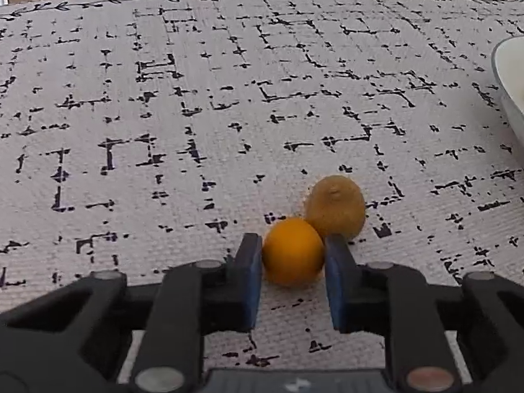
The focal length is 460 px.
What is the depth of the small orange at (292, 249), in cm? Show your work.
Physical size ≈ 2.4 cm
Opposite edges: (291, 217), (295, 287)
Apparent size = √((295 - 291)² + (287 - 217)²) = 70 px
Depth = focal length × physical size / apparent size = 460 × 2.4 / 70 = 15.8 cm
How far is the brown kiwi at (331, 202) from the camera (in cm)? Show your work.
Physical size ≈ 2.6 cm
Opposite edges: (314, 185), (360, 231)
Apparent size = √((360 - 314)² + (231 - 185)²) = 65 px
Depth = focal length × physical size / apparent size = 460 × 2.6 / 65 = 18.4 cm
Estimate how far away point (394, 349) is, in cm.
6.9
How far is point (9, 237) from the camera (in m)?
0.16
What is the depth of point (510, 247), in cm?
19.8
